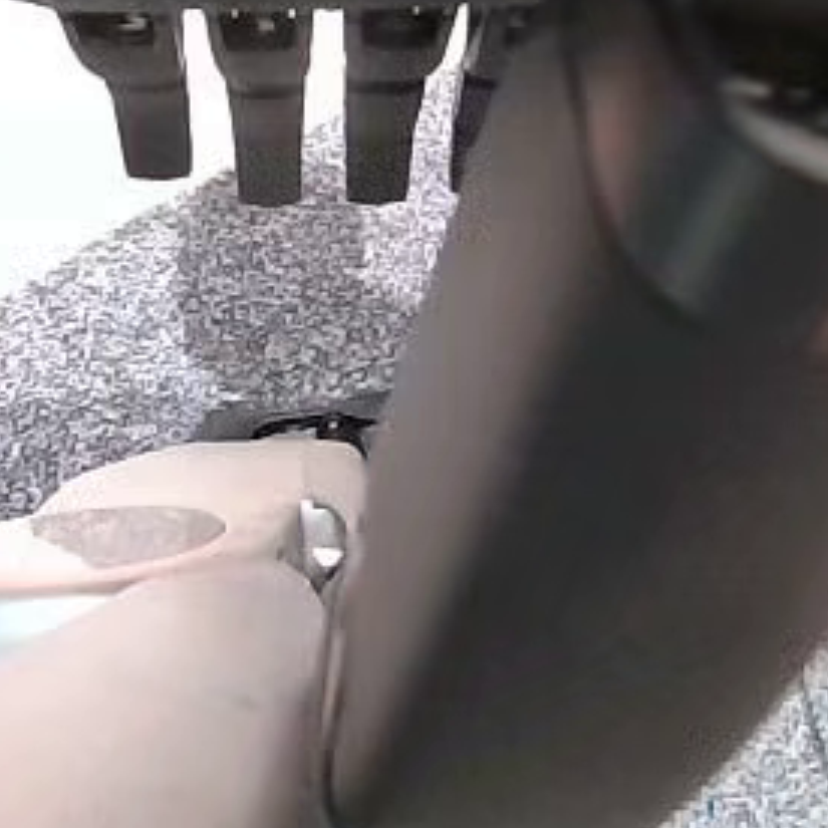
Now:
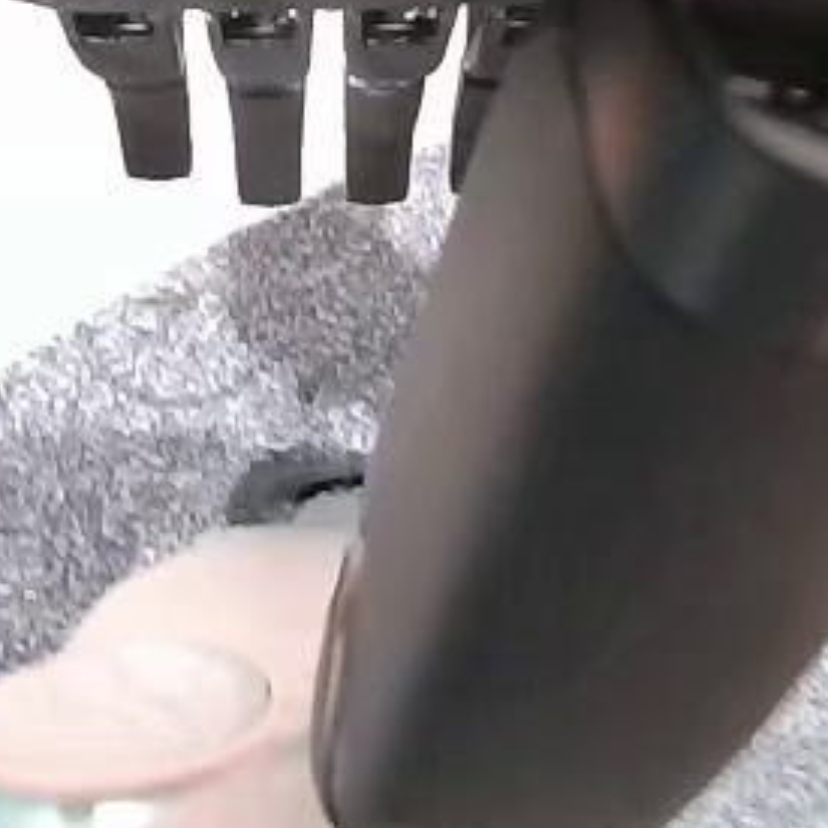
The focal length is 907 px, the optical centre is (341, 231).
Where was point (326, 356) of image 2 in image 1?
[275, 308]
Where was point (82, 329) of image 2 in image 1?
[33, 289]
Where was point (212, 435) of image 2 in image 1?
[165, 386]
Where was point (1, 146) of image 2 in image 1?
out of view
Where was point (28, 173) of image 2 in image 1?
out of view
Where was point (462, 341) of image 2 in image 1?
on the gripper
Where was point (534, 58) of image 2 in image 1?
on the gripper
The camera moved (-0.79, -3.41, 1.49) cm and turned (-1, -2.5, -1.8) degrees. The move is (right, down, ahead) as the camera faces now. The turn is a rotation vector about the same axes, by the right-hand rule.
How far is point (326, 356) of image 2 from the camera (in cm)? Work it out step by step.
In image 1: (275, 308)
Lens distortion: small
Corrected for the turn = (275, 308) rotated by (1, 2.5, 1.8) degrees = (313, 290)
Shift in y = 290 − 356 = -66 px
Pixels from centre = 290 − 231 = 59 px
Depth = (focal length × move down − pixels from centre × move ahead) ÷ shift = (907 × (-3.41) − 59 × 1.49) ÷ (-66) = (-3092.87 − 87.91) ÷ (-66) = -3180.78 ÷ (-66) = 48.2 cm
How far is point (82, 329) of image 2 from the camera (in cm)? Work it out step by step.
In image 1: (33, 289)
Lens distortion: small
Corrected for the turn = (33, 289) rotated by (1, 2.5, 1.8) degrees = (75, 263)
Shift in y = 263 − 329 = -66 px
Pixels from centre = 263 − 231 = 32 px
Depth = (focal length × move down − pixels from centre × move ahead) ÷ shift = (907 × (-3.41) − 32 × 1.49) ÷ (-66) = (-3092.87 − 47.68) ÷ (-66) = -3140.55 ÷ (-66) = 47.6 cm
